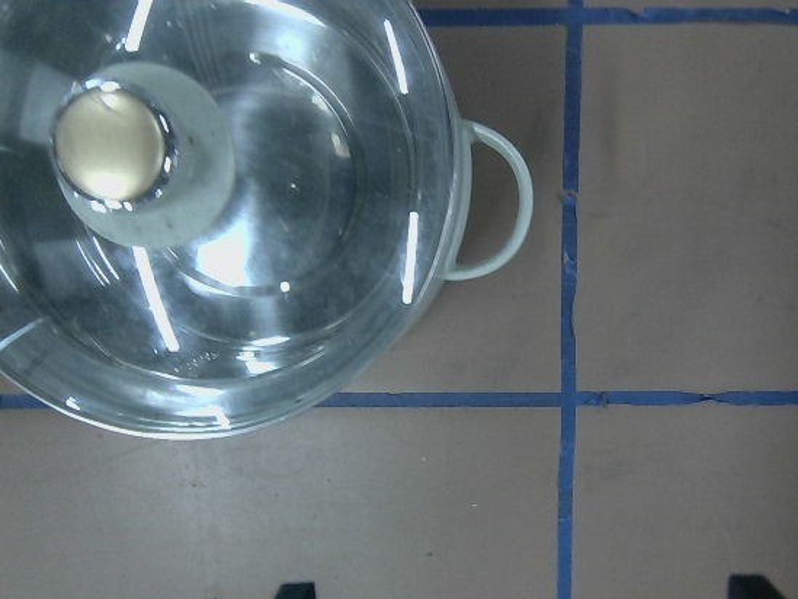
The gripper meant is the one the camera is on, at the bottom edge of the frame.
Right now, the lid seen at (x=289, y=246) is 0.273 metres from the gripper tips.
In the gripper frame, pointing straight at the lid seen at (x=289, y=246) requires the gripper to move up.
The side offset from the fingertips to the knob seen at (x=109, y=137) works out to 0.135 metres left.
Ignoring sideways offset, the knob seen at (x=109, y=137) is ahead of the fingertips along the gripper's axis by 0.084 metres.
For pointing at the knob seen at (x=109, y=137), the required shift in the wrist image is up.
